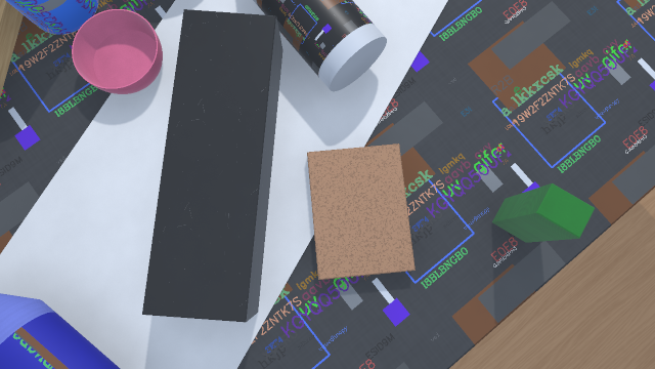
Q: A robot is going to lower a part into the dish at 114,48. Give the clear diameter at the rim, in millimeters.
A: 72
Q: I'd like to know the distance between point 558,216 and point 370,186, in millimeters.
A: 143
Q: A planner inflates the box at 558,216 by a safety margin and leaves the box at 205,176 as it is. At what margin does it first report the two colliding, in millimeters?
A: 197
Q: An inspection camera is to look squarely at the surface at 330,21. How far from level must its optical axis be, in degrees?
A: 82
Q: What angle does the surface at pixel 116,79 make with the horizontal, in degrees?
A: 0
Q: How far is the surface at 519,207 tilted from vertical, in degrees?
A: 0
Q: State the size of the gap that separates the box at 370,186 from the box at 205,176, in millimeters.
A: 31
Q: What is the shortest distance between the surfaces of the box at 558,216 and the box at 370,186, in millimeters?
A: 76
